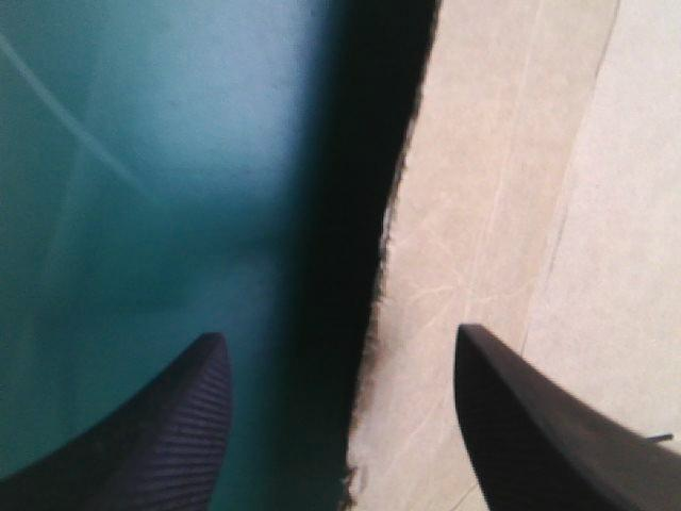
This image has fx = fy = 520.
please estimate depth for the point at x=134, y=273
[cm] 14.7 cm.
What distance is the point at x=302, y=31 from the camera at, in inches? 5.7 in.
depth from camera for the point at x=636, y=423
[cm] 25.3 cm.
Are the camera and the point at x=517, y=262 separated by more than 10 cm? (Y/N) Y.
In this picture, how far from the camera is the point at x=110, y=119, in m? 0.134 m.
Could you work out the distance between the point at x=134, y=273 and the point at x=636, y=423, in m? 0.239 m.
